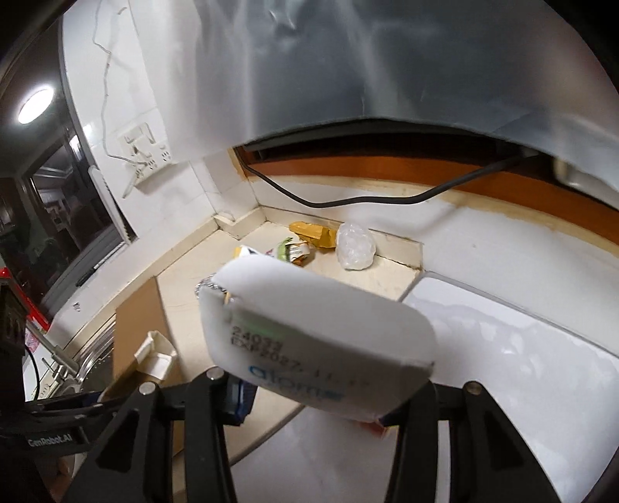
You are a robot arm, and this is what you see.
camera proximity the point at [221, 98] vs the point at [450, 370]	the point at [450, 370]
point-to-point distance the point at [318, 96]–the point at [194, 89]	22.5 centimetres
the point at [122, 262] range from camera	49.1 centimetres
